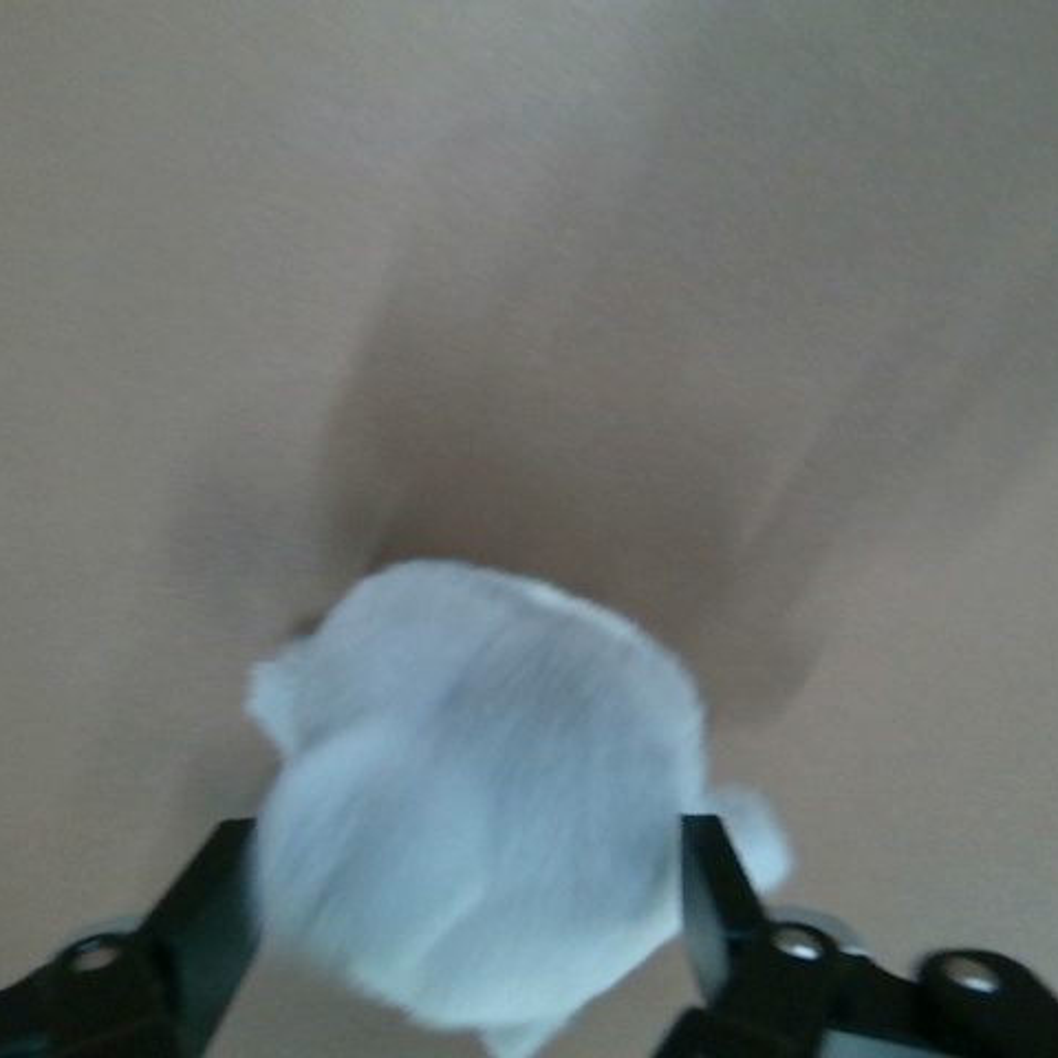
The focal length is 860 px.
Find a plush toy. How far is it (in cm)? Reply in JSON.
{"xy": [490, 739], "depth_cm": 14.4}
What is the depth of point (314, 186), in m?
0.166
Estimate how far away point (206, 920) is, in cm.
12.5
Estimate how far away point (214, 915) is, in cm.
12.8
